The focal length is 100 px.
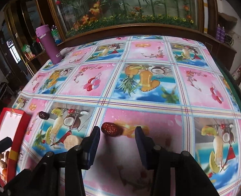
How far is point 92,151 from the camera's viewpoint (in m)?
0.079

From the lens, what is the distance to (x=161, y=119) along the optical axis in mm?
138

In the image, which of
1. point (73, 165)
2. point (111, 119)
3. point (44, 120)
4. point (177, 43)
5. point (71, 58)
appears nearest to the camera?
point (73, 165)

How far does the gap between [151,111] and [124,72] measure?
0.117 meters

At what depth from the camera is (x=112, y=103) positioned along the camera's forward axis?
172 millimetres

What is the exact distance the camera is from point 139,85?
19.2 cm

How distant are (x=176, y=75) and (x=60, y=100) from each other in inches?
10.75

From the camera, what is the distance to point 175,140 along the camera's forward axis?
0.113 metres

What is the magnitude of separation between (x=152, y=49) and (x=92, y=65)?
20.1 cm

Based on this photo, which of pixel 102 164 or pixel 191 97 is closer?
pixel 102 164

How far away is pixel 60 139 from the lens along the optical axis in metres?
0.138

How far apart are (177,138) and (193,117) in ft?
0.159

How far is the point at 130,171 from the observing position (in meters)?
0.098

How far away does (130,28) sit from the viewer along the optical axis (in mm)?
877

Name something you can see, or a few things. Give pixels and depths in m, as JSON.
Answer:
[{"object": "worktop", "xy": [151, 93], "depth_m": 0.173}, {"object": "red date", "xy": [110, 129], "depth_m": 0.123}]

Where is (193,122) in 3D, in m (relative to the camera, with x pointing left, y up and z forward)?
(-0.115, -0.037, 0.122)

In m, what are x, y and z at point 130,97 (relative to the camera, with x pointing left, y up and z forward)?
(-0.017, 0.001, 0.175)

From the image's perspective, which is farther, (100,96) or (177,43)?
(177,43)
